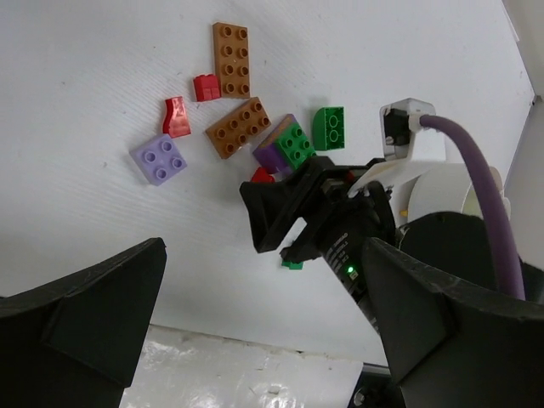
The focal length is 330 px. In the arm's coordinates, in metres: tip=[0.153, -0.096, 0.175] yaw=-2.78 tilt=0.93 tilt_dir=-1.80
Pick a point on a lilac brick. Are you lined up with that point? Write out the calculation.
Lilac brick: pixel (159, 161)
Spot straight below the gripper: (149, 202)
Offset right in the image ~ 0.004 m
Offset up in the image ~ 0.036 m
Image right, in the arm's axes = (cos(yaw), sin(yaw)) = (cos(-2.78), sin(-2.78)) = (-0.935, -0.354)
Image up, in the arm's axes = (-sin(yaw), cos(yaw)) = (0.354, -0.935)
Move = offset right * image right + offset up * image up = 0.004 * (-0.935, -0.354) + 0.036 * (0.354, -0.935) = (0.009, -0.035) m
New position = tip + move = (0.153, -0.096) + (0.009, -0.035) = (0.162, -0.131) m
Distance to move = sqrt(0.009**2 + (-0.035)**2) = 0.036 m
Lined up (within 0.02 m)? 0.036 >= 0.02, so no
